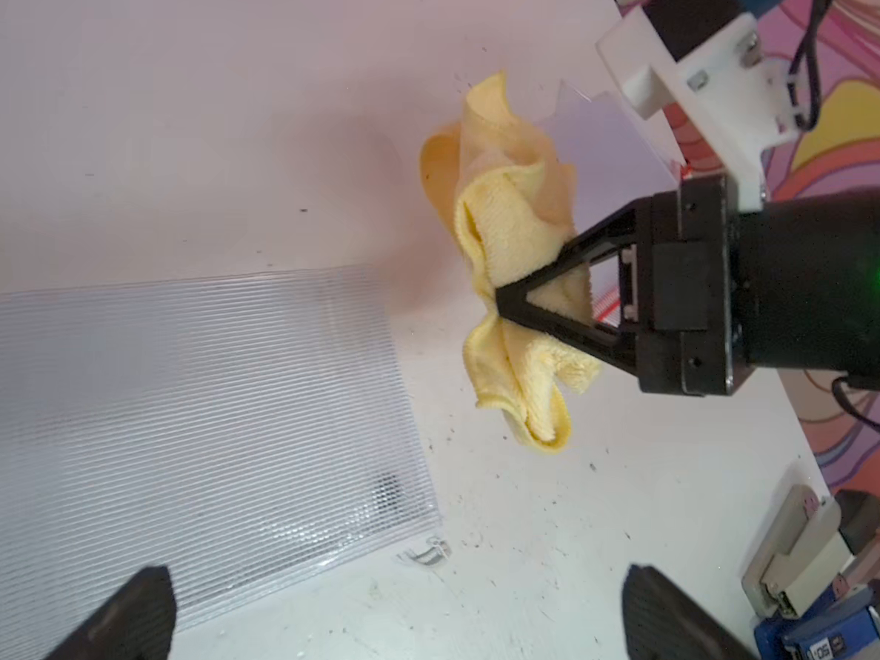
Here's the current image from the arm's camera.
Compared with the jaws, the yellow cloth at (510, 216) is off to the right.
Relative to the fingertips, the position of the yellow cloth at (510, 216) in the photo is higher.
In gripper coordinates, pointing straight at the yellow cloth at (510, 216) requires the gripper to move up.
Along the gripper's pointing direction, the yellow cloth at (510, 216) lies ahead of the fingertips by 0.144 metres.
